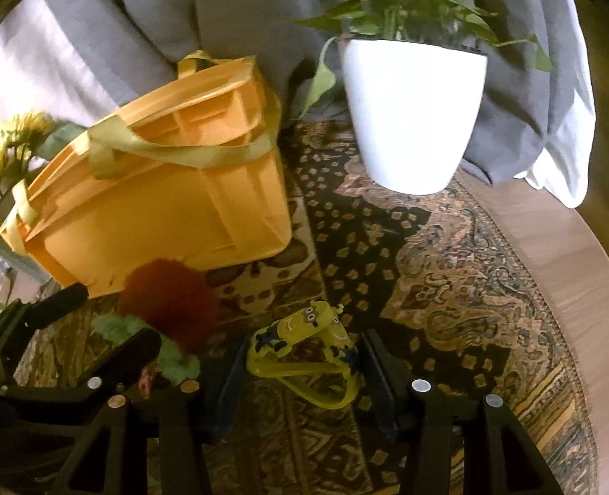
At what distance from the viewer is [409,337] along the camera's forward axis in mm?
157

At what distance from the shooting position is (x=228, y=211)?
0.18 metres

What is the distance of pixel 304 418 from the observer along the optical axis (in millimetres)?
134

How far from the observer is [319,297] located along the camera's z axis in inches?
7.44

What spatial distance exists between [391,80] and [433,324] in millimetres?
183

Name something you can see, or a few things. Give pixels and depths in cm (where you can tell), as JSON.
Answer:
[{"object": "round wooden table", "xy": [575, 273]}, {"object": "white pot", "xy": [411, 112], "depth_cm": 17.7}, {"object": "yellow Minion toy", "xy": [301, 336], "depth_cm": 9.9}]

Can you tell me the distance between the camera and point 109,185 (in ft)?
0.44

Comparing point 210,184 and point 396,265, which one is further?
point 396,265

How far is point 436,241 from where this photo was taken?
206 mm

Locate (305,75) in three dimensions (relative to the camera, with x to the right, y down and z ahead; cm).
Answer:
(0.2, -23.7, 30.1)

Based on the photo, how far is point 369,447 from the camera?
11.6 cm

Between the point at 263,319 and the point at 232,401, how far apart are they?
107 millimetres

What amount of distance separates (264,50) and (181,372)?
329 millimetres

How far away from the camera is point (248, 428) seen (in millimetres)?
132

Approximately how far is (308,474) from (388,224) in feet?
0.68

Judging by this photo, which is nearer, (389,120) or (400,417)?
(400,417)

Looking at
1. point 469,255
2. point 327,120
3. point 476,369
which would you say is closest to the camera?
point 476,369

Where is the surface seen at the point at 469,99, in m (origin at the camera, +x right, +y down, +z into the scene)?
(0.136, -0.127, 0.158)
